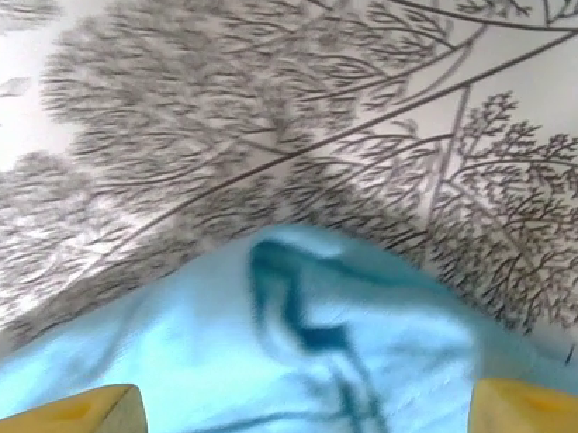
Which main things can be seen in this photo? A rumpled blue cloth, a pale surface printed with dark branches, and two yellow gripper fingertips.
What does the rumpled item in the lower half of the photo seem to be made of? It seems to be made of soft fabric.
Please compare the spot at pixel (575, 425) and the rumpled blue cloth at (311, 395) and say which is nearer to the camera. spot at pixel (575, 425)
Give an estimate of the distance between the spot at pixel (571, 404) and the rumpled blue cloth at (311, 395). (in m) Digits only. 0.052
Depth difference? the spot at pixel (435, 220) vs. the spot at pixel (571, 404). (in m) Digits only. 0.024
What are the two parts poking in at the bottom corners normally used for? They are used for gripping and holding objects.
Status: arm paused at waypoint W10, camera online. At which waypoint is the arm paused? Waypoint W10
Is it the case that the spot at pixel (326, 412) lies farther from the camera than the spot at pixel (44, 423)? Yep
